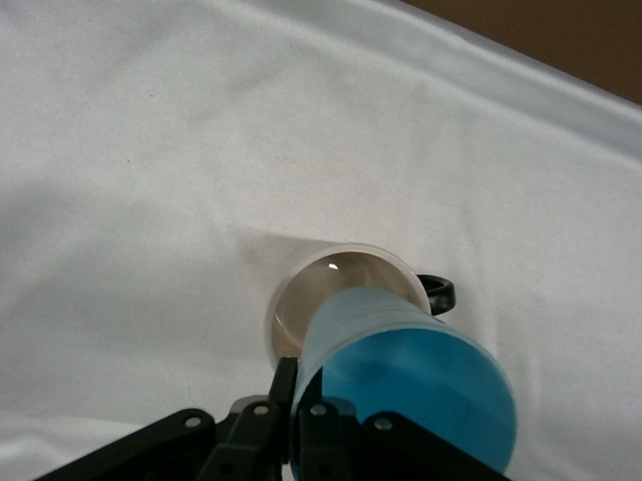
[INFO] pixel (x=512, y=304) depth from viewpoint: 12.8 inches
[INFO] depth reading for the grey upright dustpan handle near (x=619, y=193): not visible
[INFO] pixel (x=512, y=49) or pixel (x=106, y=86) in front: pixel (x=106, y=86)
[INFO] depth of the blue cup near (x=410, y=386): 7.5 inches
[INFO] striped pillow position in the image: can't see any striped pillow
